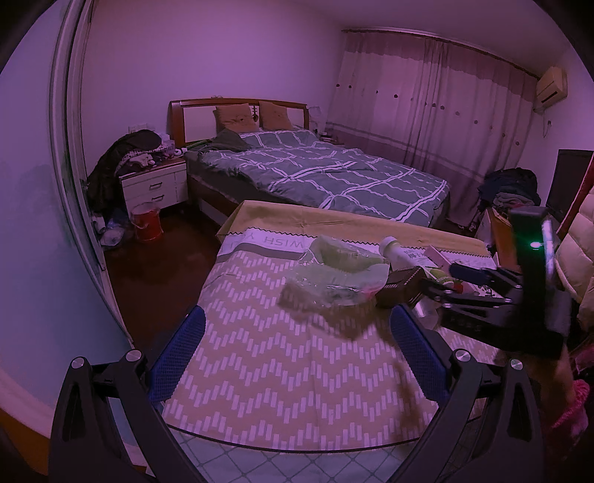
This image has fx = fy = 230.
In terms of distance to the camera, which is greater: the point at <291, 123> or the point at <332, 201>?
the point at <291, 123>

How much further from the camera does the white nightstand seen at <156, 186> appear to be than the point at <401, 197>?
0.34 meters

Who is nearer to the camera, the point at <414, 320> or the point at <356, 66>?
the point at <414, 320>

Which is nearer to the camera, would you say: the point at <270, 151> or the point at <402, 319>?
the point at <402, 319>

